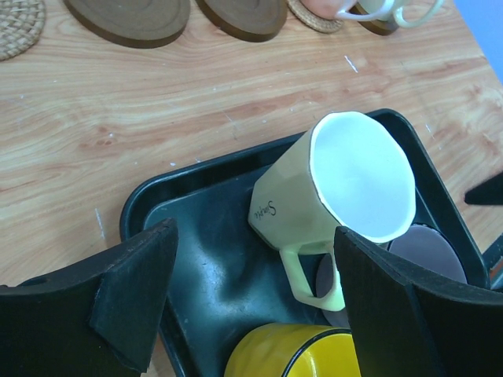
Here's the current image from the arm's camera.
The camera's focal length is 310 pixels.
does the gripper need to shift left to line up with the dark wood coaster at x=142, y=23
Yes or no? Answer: yes
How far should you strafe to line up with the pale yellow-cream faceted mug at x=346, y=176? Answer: 6.3 centimetres right
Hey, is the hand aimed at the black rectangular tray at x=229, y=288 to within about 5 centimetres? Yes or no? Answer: no
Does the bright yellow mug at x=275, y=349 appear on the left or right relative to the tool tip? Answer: right
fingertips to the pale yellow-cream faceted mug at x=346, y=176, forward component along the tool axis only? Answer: 6.6 centimetres
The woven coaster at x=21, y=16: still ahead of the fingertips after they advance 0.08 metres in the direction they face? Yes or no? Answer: yes
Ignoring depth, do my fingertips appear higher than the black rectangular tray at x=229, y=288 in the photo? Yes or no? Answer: yes
